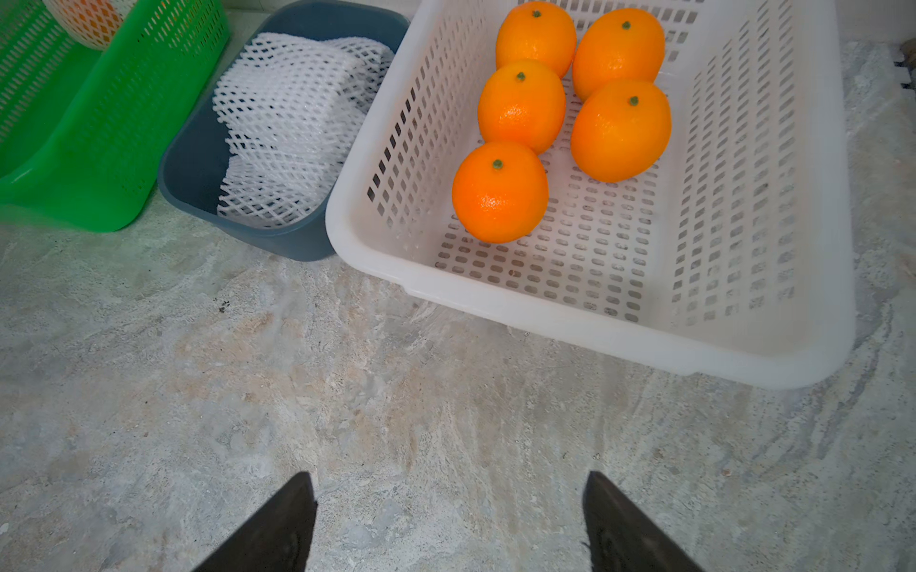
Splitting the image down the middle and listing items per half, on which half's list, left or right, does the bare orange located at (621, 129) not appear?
Left
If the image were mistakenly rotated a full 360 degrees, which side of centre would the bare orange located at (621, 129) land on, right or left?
Right
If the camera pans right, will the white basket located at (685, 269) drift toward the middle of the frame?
Yes
